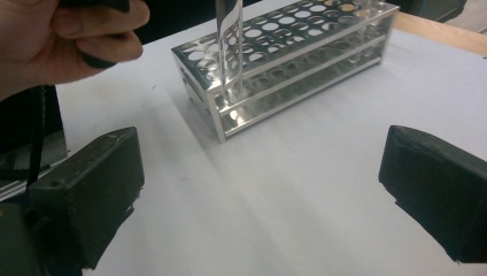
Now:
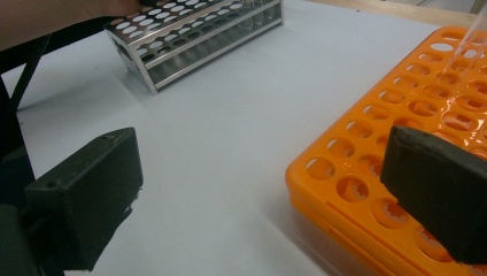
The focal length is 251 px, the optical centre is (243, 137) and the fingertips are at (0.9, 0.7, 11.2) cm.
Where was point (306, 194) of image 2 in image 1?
out of view
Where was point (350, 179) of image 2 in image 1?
out of view
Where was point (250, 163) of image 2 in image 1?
out of view
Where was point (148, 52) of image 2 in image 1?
[224, 93]
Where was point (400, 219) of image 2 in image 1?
out of view
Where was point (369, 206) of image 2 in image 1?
out of view
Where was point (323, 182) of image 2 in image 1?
out of view
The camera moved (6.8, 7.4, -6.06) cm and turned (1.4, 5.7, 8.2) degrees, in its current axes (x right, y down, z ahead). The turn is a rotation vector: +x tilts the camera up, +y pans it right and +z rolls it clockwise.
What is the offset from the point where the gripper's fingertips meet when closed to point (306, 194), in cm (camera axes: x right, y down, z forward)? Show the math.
Same point in image 1: out of view, so can't triangulate
Depth ≈ 15.1 cm
Right of the camera = (x − centre x) × depth / focal length = (306 − 243) × 15.1 / 251 = 3.8 cm
Down from the camera = (y − centre y) × depth / focal length = (194 − 137) × 15.1 / 251 = 3.4 cm
From the fingertips = (right, down, depth) − fingertips = (3.8, 3.4, 15.1) − (0.9, 0.7, 11.2) = (2.9, 2.7, 3.9) cm
Between the fingers? no
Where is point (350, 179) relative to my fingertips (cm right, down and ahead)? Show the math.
Same point in image 1: out of view, so can't triangulate
Depth ≈ 15.1 cm
Right of the camera = (x − centre x) × depth / focal length = (350 − 243) × 15.1 / 251 = 6.4 cm
Down from the camera = (y − centre y) × depth / focal length = (179 − 137) × 15.1 / 251 = 2.5 cm
From the fingertips = (right, down, depth) − fingertips = (6.4, 2.5, 15.1) − (0.9, 0.7, 11.2) = (5.5, 1.8, 3.9) cm
Between the fingers? no
